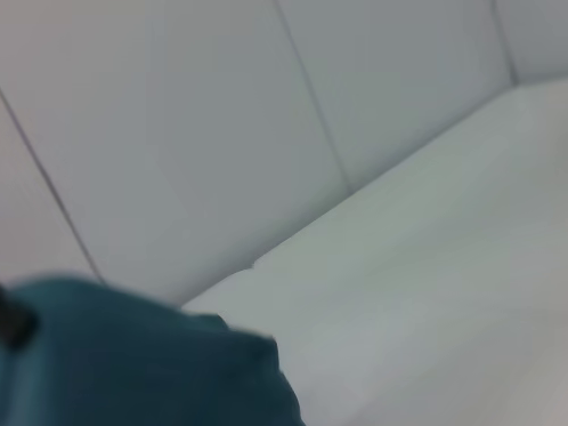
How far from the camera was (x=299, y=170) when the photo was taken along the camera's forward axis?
3.172 ft

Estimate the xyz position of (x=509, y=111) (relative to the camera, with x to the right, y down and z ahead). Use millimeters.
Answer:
(334, -151, 1019)

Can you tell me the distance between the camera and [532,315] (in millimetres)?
516

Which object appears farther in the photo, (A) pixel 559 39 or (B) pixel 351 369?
(A) pixel 559 39

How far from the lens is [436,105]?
1.078 m

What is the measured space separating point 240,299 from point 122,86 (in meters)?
0.289

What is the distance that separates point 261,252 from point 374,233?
189mm

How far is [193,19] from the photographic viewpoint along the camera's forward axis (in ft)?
2.831

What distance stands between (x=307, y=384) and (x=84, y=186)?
0.394 meters

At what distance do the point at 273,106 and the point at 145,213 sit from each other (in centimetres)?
22.7

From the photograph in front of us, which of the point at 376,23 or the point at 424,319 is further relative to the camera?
the point at 376,23

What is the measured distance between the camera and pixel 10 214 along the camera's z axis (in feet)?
2.537

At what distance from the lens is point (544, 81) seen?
107.2 centimetres

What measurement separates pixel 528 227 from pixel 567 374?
0.240 meters

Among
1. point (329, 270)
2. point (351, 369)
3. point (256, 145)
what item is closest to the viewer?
point (351, 369)

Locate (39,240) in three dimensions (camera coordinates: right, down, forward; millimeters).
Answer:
(-276, 31, 791)

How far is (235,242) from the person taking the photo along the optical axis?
36.20 inches

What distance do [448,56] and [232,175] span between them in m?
0.410

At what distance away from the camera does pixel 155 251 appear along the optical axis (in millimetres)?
862

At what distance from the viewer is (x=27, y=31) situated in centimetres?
76.8

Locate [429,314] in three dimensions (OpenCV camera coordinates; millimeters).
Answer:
(123, 86, 584)

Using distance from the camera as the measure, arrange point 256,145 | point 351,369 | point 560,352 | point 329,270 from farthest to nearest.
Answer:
1. point 256,145
2. point 329,270
3. point 351,369
4. point 560,352
